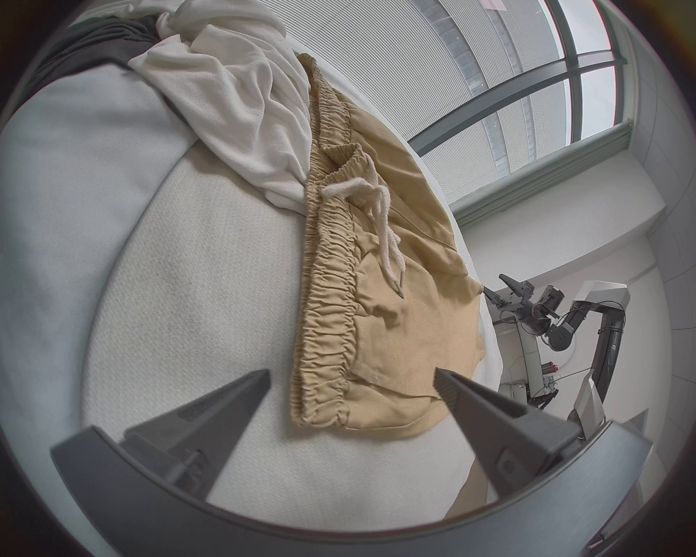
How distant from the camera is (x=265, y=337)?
8.1cm

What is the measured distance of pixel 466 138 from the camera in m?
1.021

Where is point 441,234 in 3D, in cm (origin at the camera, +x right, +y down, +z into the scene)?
(11.8, -5.7, 21.8)

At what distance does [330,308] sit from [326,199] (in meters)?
0.069

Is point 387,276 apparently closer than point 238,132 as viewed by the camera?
No

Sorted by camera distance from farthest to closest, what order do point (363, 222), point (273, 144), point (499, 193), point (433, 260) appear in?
point (499, 193)
point (433, 260)
point (363, 222)
point (273, 144)

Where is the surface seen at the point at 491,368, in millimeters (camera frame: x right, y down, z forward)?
(435, 270, 445)

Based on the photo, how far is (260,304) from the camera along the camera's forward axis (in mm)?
86

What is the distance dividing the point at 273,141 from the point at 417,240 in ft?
0.569

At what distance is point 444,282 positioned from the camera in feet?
0.815

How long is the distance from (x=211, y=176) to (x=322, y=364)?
0.381 ft

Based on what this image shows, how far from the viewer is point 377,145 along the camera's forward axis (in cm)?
14.7

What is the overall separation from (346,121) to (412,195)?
0.099 meters

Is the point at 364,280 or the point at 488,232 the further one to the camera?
the point at 488,232

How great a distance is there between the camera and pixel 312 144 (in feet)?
0.387

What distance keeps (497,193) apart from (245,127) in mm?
2092

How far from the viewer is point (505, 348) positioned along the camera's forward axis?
1891 millimetres

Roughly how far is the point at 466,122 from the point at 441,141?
0.230 metres

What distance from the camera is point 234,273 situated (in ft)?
0.266

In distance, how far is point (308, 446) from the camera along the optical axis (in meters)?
0.068

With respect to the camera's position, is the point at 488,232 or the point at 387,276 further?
the point at 488,232

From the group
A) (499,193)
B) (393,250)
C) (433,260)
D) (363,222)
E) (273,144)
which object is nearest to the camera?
(273,144)

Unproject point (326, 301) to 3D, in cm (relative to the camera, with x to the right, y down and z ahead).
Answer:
(-1.0, 1.1, 9.2)
